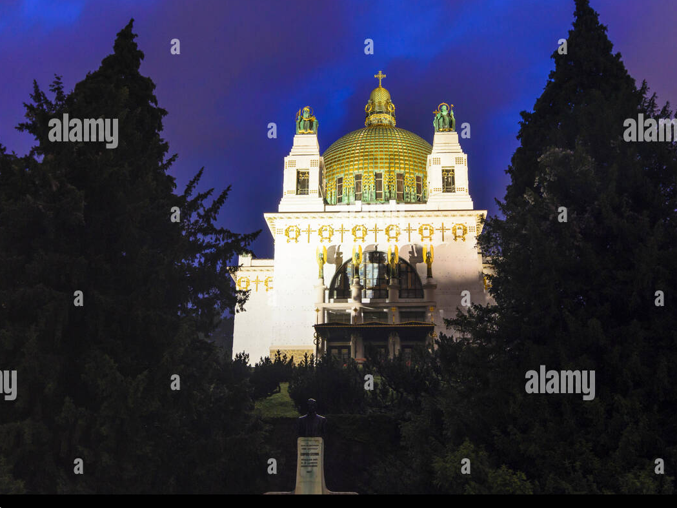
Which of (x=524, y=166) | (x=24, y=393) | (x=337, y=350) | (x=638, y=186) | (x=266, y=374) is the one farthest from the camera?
(x=337, y=350)

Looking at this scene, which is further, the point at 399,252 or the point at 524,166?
the point at 399,252

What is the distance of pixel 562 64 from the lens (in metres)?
19.3

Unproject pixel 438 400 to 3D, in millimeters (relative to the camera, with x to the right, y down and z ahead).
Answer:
(2387, 3492, 16029)

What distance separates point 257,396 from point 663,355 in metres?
13.8

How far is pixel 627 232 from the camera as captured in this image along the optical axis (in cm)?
1457

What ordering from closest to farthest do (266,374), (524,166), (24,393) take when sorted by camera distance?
(24,393) < (524,166) < (266,374)

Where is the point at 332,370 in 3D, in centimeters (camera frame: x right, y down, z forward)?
(-20, 380, 2216)

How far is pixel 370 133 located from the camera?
4940cm

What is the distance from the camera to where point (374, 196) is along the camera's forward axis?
4617 centimetres

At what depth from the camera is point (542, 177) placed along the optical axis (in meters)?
16.6

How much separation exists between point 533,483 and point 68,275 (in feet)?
34.2

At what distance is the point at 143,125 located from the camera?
18.3 meters

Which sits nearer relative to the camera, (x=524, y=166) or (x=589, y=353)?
(x=589, y=353)

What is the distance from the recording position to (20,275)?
14409mm

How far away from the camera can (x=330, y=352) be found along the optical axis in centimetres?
3469

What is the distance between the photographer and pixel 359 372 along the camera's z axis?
23.8 meters

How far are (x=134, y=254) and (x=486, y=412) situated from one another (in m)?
8.55

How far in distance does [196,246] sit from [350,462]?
7.13 metres

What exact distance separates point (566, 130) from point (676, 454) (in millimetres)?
8775

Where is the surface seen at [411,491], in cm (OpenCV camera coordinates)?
(164, 532, 1512)

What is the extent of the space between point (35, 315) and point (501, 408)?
9.84 metres

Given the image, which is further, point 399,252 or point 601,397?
point 399,252
